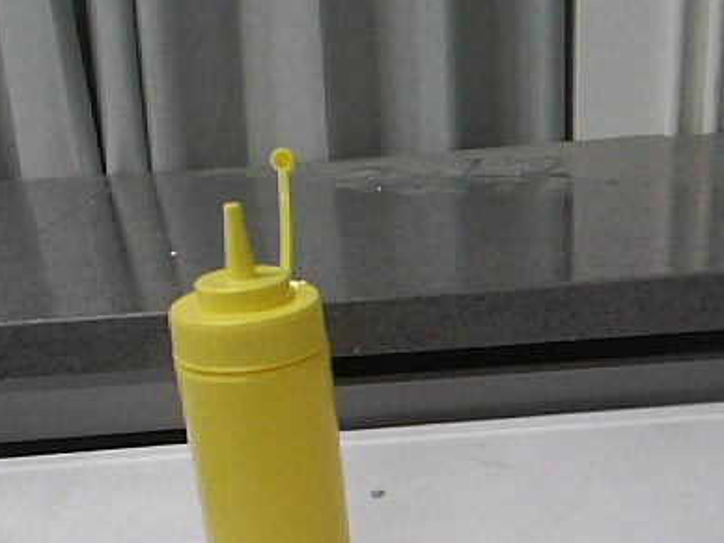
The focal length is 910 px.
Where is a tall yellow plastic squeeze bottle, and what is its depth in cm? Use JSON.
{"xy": [249, 327], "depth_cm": 33.2}
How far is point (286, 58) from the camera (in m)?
1.162
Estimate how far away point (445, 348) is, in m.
0.580
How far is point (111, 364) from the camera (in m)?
0.596
